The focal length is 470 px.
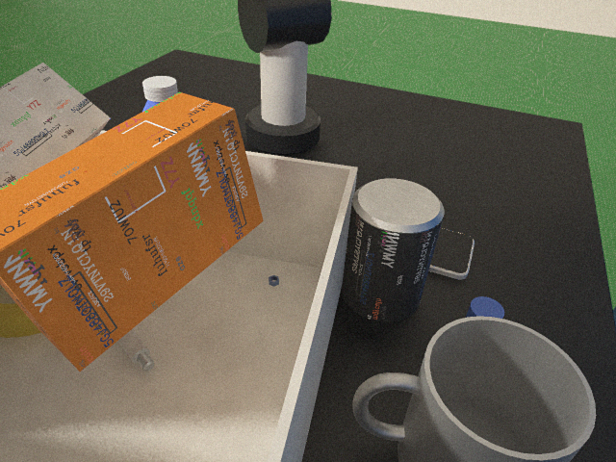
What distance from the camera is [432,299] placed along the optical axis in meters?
0.443

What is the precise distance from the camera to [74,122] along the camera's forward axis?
340 mm

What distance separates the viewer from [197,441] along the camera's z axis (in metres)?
0.324

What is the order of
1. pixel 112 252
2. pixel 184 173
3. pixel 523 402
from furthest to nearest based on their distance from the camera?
1. pixel 523 402
2. pixel 184 173
3. pixel 112 252

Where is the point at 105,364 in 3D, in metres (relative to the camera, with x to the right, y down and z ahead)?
(-0.160, 0.105, 0.369)

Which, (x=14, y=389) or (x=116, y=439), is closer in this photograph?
(x=116, y=439)

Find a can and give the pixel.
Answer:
(390, 248)

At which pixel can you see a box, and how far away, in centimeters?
(125, 222), 27.4 centimeters

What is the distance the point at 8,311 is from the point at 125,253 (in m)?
0.171

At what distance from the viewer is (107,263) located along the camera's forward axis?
0.274m

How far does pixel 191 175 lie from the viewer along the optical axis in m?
0.299

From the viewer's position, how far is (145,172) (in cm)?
27.2

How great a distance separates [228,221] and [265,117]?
13.42 inches

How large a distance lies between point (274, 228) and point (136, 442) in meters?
0.213

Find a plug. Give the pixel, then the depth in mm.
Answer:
(137, 350), 364 mm

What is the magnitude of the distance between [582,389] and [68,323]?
0.965 ft

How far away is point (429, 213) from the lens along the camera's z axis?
1.195 ft

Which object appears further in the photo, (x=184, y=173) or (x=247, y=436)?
(x=247, y=436)

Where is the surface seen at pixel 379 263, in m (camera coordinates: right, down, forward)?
(0.057, 0.026, 0.373)

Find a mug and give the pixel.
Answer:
(487, 397)

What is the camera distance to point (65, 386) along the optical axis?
1.158ft
